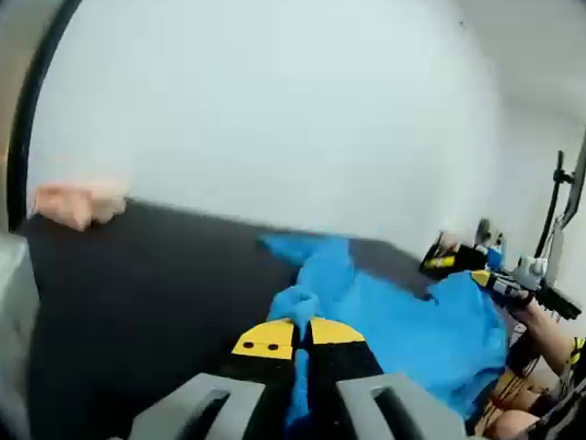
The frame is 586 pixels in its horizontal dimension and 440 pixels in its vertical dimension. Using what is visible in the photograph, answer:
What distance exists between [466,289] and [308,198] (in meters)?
0.531

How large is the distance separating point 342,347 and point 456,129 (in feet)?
4.771

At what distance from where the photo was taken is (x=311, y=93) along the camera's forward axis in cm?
61.5

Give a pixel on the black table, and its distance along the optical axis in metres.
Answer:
[159,292], 0.244 metres

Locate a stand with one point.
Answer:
(551, 205)

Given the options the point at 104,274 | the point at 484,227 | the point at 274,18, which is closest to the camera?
the point at 104,274

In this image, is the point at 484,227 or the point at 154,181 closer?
the point at 154,181

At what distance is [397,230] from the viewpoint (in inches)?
40.46

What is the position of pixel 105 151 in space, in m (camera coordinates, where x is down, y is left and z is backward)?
(-0.168, 0.470, -0.420)

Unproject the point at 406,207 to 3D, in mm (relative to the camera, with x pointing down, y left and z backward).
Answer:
(-58, -539, -1005)

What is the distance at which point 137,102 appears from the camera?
419 millimetres

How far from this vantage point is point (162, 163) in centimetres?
50.8

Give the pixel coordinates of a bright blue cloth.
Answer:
[423, 330]

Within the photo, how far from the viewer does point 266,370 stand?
6.6 centimetres

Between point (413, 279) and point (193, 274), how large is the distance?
0.569 m

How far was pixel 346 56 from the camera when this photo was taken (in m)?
0.611

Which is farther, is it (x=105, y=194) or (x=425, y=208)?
(x=425, y=208)

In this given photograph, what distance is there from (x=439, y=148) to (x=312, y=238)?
2.847ft

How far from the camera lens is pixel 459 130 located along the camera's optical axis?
1053 millimetres

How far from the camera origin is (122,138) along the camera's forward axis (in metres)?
0.432
